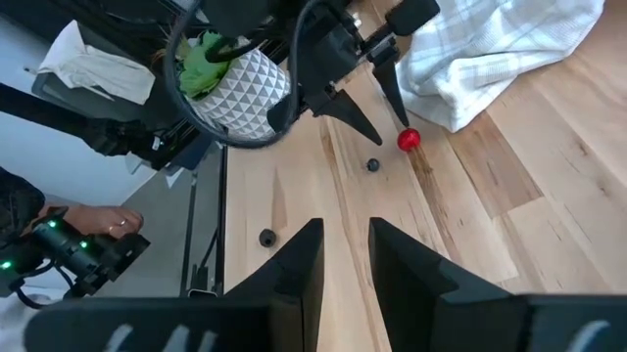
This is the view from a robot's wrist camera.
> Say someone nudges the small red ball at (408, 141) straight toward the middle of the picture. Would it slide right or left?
left
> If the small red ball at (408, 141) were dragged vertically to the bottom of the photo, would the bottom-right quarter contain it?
yes
